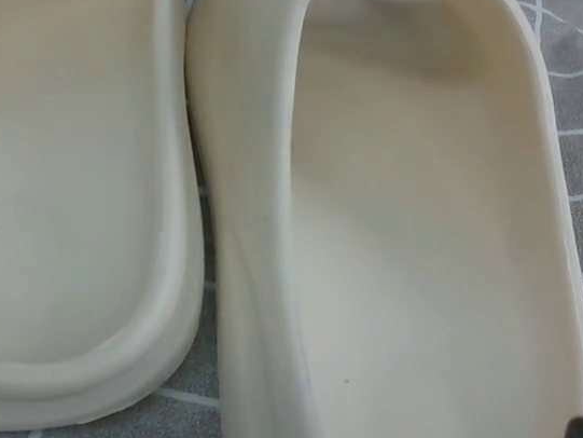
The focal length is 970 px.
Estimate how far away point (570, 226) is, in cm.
26.5
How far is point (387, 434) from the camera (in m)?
0.232
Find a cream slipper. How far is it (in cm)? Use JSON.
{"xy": [393, 231], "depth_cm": 28.1}
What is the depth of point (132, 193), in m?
0.262
